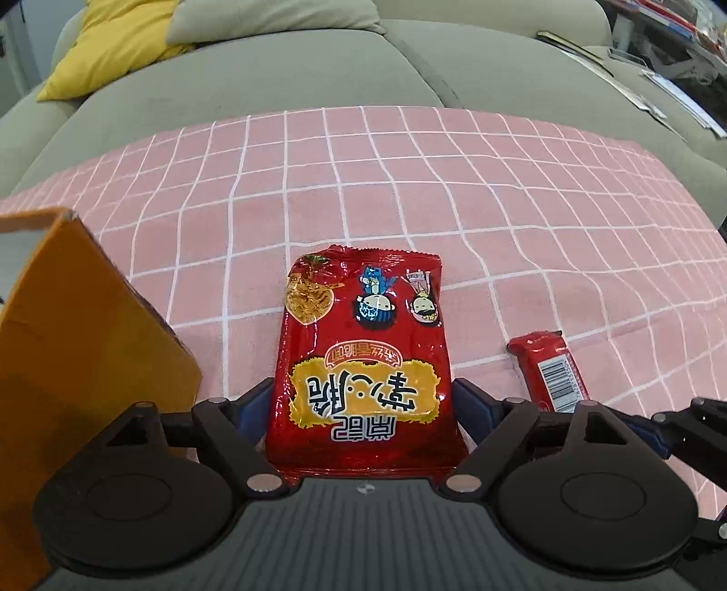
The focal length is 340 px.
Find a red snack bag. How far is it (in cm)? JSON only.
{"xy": [362, 401], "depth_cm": 12.5}
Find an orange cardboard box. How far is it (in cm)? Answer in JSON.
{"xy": [84, 349], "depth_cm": 7.5}
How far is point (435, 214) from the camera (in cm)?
22.4
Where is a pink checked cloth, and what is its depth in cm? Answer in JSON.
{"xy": [551, 226], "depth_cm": 22.6}
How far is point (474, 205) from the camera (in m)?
0.232
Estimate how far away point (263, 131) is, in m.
0.285
